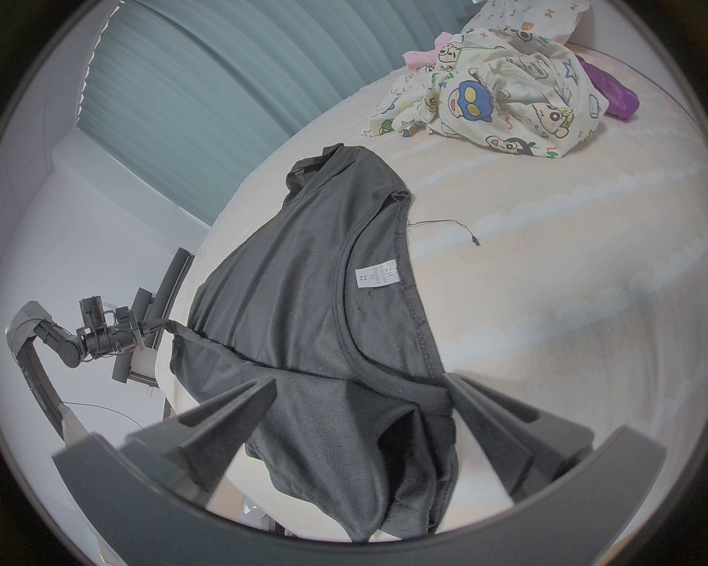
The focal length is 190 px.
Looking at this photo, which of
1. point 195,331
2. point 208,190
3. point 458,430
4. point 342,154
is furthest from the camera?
point 208,190

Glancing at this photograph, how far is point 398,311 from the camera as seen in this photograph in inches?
5.04

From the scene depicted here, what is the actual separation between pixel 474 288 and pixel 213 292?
45.5 centimetres

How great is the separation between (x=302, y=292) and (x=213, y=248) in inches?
26.62

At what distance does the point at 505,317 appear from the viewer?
89 mm

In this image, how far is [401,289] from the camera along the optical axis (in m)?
0.133

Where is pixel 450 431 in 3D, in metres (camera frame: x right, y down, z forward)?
(0.049, 0.076, 0.076)

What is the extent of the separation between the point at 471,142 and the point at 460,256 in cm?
14.8

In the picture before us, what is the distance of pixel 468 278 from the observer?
0.365 ft

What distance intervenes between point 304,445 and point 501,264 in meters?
0.172

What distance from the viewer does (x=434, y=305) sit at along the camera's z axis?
0.117 m

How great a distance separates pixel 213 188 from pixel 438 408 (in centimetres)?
248.2

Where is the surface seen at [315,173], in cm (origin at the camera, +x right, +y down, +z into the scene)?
(-6.8, -19.6, 31.1)

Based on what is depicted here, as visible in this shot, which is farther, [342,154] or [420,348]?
[342,154]

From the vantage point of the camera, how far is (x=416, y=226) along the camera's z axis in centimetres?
15.2

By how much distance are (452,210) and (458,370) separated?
0.118 meters

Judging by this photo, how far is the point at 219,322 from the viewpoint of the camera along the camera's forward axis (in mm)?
282

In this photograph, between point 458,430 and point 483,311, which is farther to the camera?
point 483,311

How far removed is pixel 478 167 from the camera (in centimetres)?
13.9

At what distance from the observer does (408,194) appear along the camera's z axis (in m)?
0.163

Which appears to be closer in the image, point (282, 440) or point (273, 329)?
point (282, 440)

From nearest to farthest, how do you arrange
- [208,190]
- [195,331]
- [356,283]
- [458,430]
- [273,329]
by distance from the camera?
[458,430] → [356,283] → [273,329] → [195,331] → [208,190]

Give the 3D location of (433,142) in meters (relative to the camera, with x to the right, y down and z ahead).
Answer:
(0.097, -0.171, 0.190)
